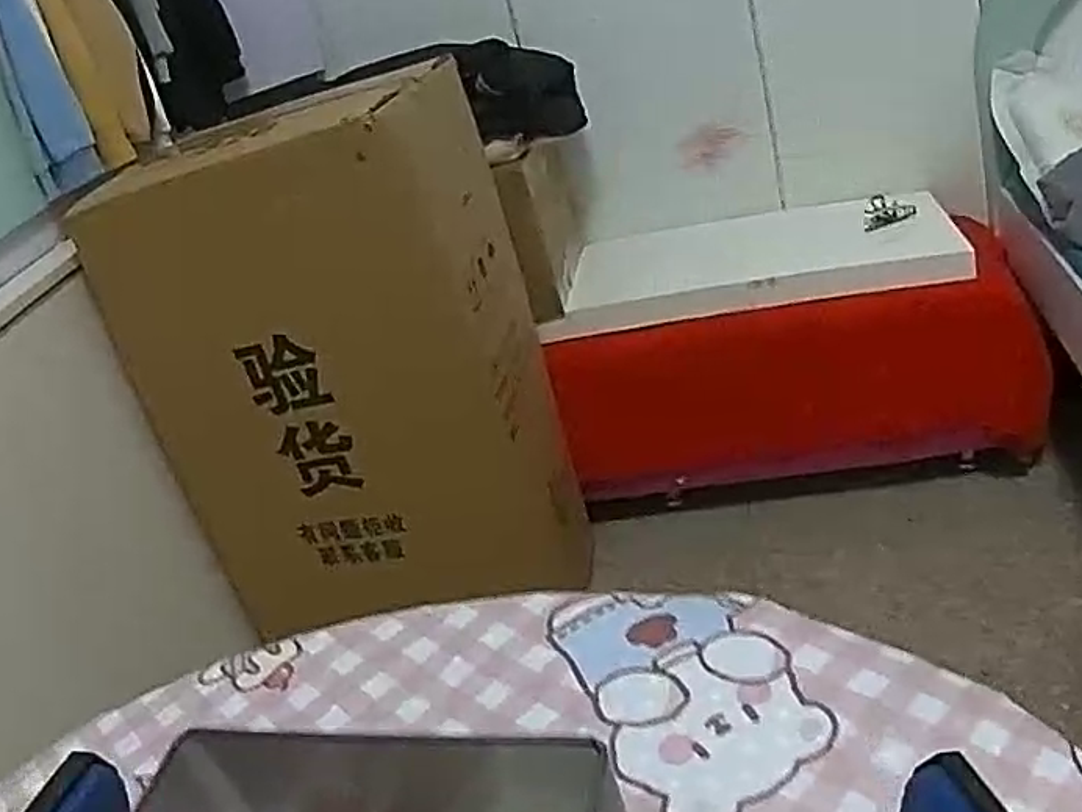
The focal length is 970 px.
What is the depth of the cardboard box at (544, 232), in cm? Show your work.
Actual size ≈ 27.3 cm
Edge pixels: (521, 140), (564, 312)
Size in the image = √((564 − 521)² + (312 − 140)²) = 177 px
Depth = focal length × actual size / size in the image = 970 × 27.3 / 177 = 149.6 cm
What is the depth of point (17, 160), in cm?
110.6
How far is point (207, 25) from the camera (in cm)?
137.1
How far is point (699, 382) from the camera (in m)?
1.416
